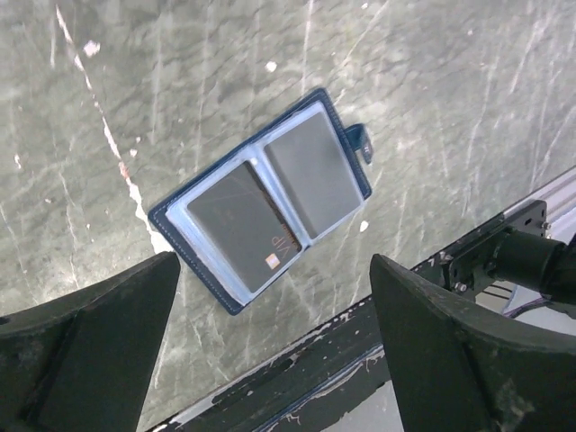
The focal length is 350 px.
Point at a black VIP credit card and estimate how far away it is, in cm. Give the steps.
Location: (238, 215)
Edges: (220, 249), (276, 206)
Size in pixels = sqrt((276 - 220)**2 + (249 - 206)**2) = 71 px
Physical size ~ 5.2 cm
Distance = focal length * physical size / size in pixels = 350 * 5.2 / 71 = 25.6 cm
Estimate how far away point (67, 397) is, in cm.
7.8
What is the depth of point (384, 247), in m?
0.345
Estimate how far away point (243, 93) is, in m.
0.243
